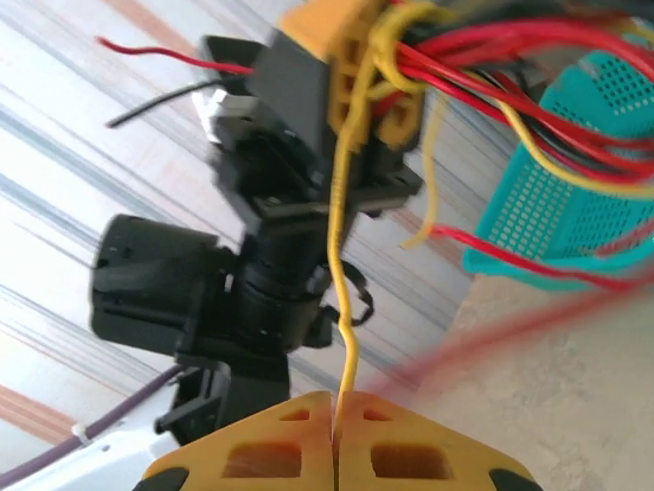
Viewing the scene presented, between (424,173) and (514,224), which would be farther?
(424,173)

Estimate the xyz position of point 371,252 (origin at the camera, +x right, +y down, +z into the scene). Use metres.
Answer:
(0.074, 0.011, 0.769)

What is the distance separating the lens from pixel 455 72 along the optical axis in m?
0.155

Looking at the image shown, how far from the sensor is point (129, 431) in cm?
27.6

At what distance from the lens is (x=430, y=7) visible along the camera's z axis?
0.167 meters

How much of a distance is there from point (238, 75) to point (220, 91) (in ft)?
0.044

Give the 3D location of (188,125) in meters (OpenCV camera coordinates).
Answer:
(-0.201, -0.176, 0.686)

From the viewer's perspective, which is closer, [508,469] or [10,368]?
[508,469]

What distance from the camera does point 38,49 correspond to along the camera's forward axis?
62.6 cm

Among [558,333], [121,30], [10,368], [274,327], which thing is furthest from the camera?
[121,30]

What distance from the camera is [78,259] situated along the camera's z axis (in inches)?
24.82

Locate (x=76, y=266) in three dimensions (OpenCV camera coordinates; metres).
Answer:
(-0.336, 0.028, 0.629)

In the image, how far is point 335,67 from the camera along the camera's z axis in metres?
0.176

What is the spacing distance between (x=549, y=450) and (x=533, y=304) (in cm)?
19.5

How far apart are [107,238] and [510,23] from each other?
209mm

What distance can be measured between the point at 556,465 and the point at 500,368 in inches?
5.96

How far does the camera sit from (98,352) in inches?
24.92

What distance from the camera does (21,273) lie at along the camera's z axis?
608 millimetres

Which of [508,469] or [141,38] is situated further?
[141,38]

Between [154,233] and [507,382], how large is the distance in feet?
1.533

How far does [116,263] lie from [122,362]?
18.23 inches

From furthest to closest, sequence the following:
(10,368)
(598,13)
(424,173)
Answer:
(424,173), (10,368), (598,13)

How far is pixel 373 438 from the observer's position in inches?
2.86
